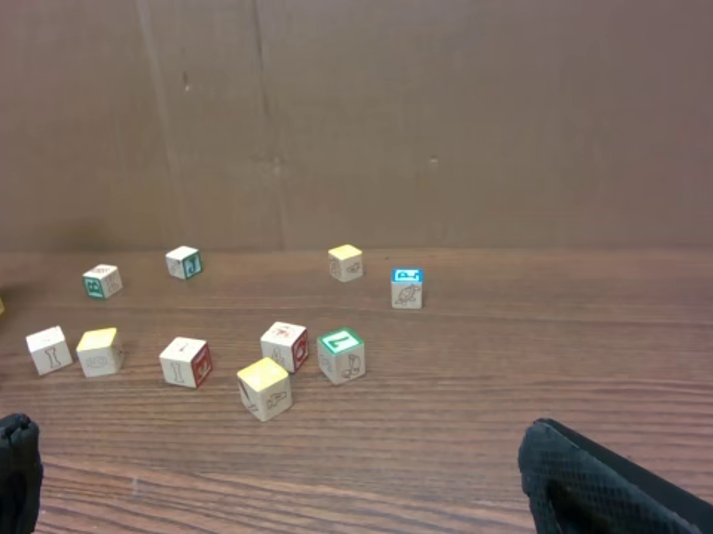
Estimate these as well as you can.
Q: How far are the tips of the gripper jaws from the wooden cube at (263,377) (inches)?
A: 10.8 in
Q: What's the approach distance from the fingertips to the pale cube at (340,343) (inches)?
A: 10.1 in
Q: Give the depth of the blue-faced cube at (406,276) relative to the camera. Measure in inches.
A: 18.9 in
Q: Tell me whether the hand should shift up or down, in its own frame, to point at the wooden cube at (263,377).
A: down
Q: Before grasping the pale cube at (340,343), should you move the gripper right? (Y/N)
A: Y
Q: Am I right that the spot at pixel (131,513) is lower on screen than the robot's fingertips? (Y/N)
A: Y
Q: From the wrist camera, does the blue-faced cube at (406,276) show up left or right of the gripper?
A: right
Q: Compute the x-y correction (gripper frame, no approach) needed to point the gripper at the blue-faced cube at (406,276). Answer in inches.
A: right by 4.4 in and down by 5.4 in
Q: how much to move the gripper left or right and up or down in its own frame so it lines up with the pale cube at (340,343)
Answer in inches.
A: right by 1.5 in and down by 5.8 in
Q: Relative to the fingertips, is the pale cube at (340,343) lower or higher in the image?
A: higher
